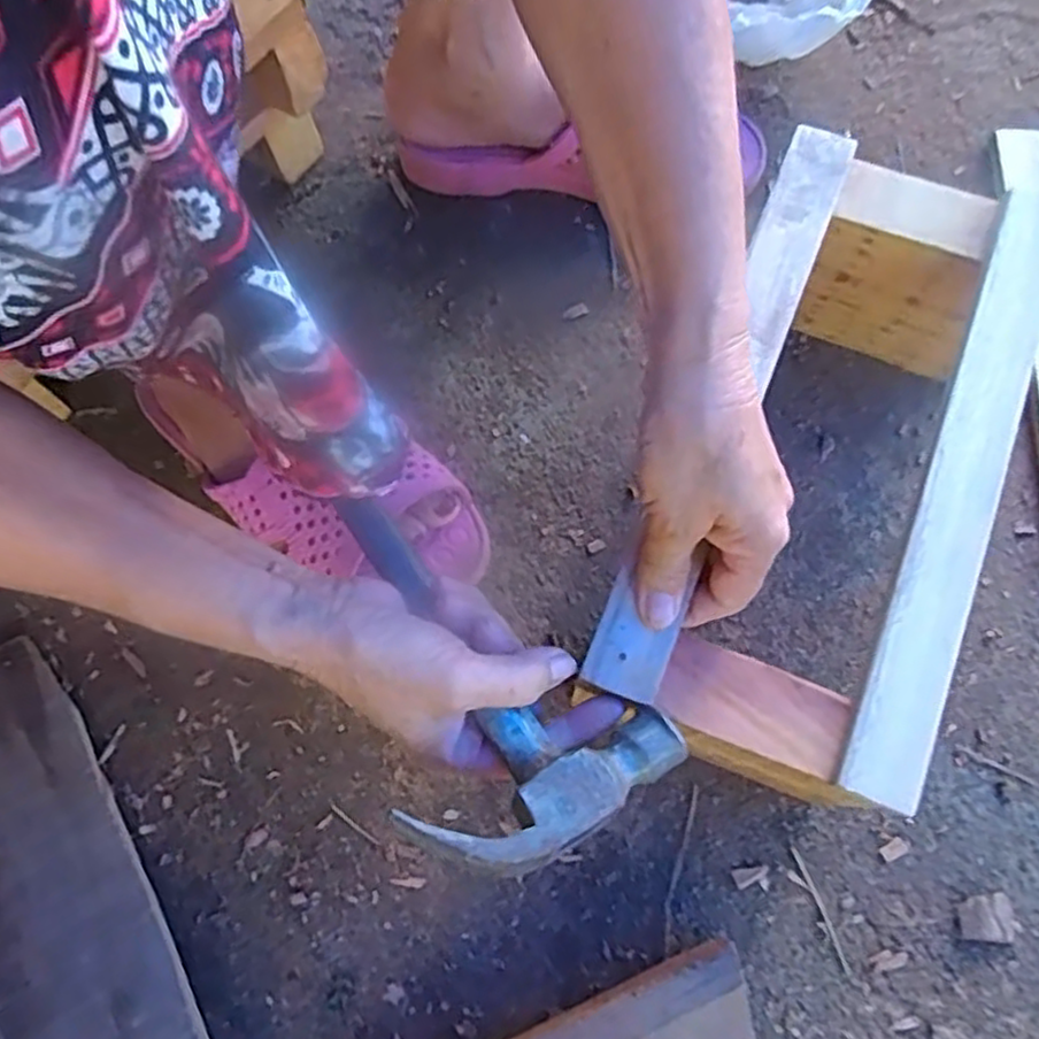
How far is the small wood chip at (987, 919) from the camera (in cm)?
42.1
